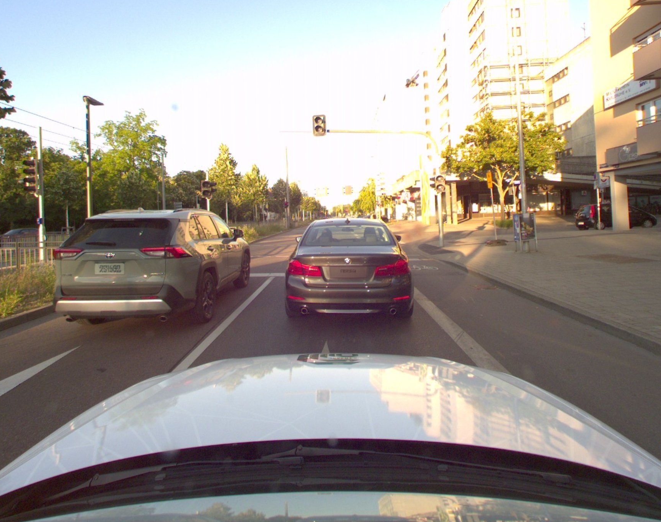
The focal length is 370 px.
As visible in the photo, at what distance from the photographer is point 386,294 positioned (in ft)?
15.4

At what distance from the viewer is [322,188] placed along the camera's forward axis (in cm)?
7410

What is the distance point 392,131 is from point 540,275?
33.0ft

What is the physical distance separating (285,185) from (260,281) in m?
43.5

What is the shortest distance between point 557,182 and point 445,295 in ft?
125

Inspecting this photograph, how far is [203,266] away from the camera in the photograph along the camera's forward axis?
5.23 metres

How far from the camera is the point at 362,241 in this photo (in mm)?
5266

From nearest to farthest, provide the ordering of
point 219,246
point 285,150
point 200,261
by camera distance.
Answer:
point 200,261, point 219,246, point 285,150

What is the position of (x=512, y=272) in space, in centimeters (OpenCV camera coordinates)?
(413, 22, 868)

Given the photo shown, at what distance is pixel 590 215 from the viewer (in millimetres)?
21098

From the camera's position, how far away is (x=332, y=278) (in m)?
4.80

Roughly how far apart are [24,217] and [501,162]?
60376mm

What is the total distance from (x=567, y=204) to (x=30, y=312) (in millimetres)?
49501

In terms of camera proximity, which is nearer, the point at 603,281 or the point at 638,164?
the point at 603,281

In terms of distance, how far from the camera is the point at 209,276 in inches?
218

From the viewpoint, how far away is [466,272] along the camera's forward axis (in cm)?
970

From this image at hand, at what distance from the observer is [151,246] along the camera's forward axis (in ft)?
15.0

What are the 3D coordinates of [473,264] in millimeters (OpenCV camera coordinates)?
(3797, 61, 10155)

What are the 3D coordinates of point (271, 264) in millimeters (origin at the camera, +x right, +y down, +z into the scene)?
(-1891, 71, 11776)

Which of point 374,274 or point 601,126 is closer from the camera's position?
point 374,274

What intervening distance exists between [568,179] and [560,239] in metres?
25.5

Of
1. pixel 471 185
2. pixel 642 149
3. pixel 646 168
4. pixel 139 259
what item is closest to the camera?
pixel 139 259
